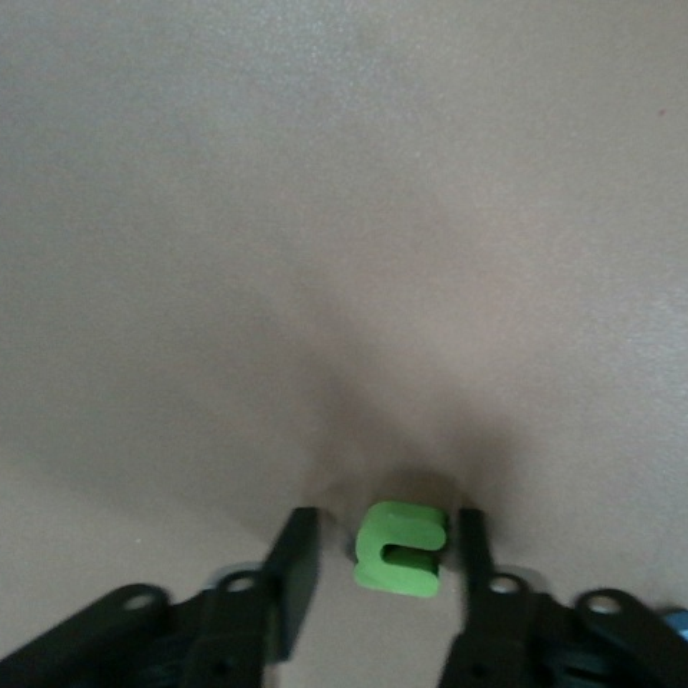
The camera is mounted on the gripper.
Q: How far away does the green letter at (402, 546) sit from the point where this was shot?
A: The camera is 0.155 meters from the green letter at (402, 546).
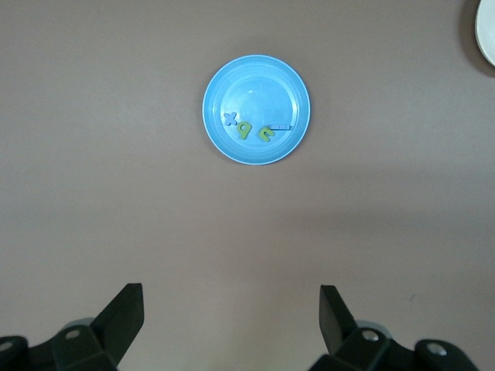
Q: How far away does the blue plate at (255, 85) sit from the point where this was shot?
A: The camera is 0.566 meters from the blue plate at (255, 85).
